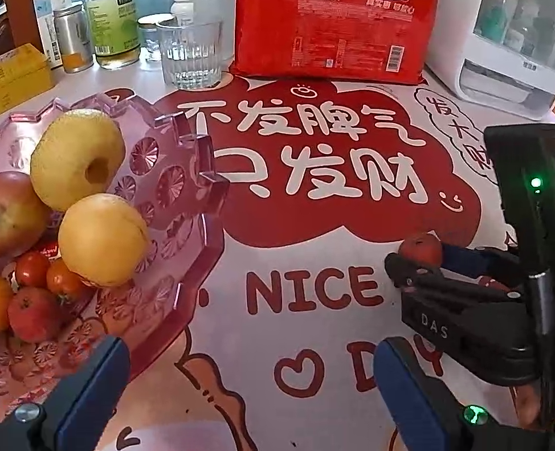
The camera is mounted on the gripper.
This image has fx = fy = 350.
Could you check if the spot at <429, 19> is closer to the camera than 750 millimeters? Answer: yep
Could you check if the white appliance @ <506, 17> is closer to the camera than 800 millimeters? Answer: yep
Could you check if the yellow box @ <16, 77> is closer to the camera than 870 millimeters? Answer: yep
